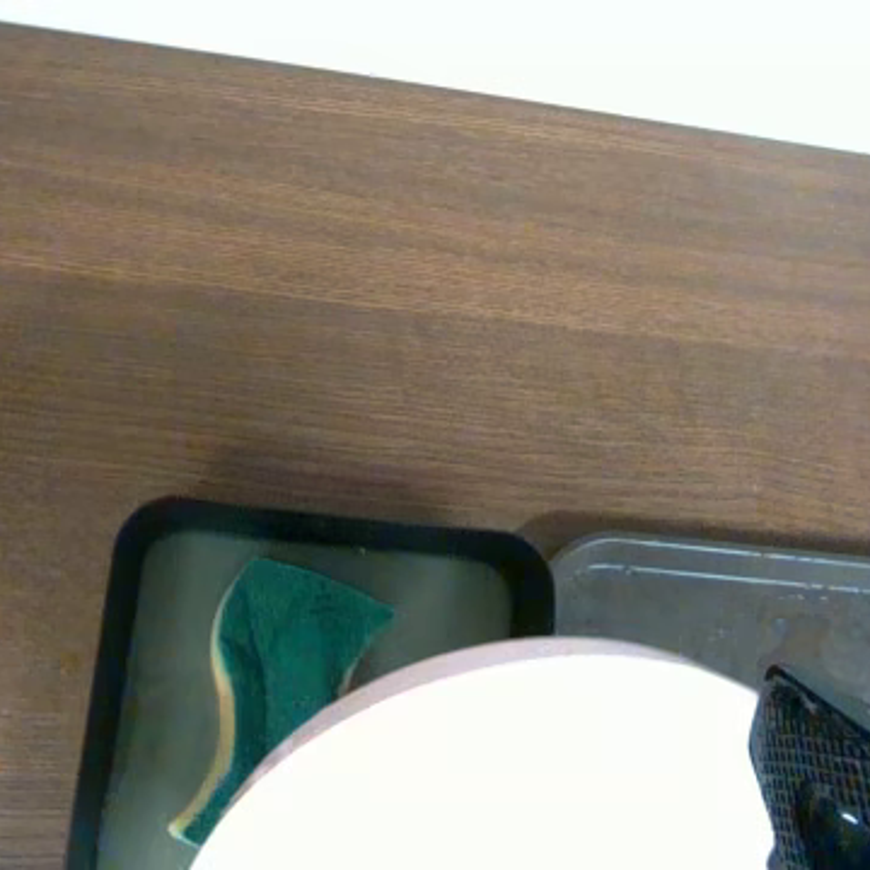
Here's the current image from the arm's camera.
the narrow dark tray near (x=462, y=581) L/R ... Right.
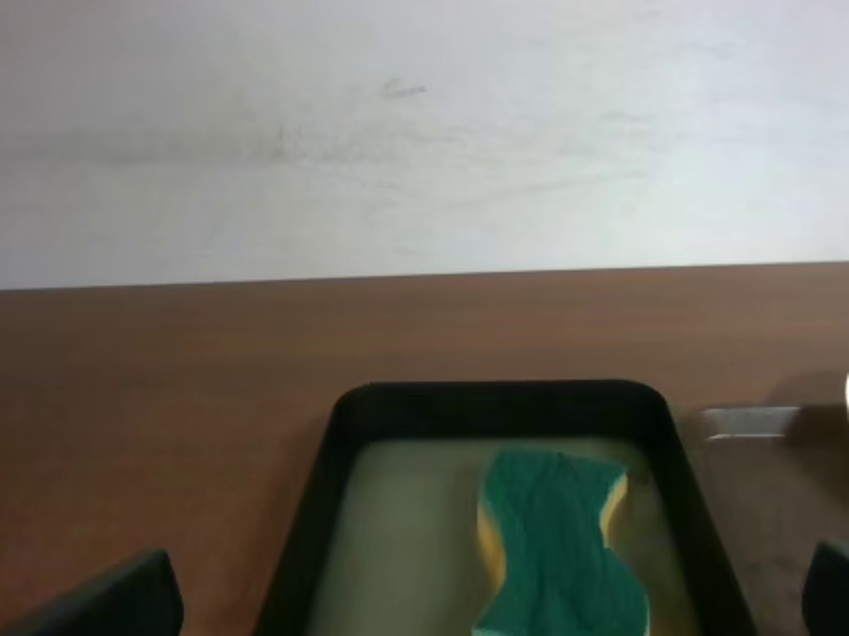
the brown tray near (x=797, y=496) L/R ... Right.
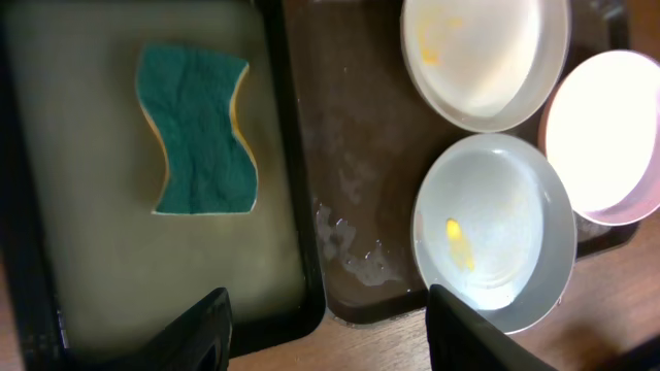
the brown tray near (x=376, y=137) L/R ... Right.
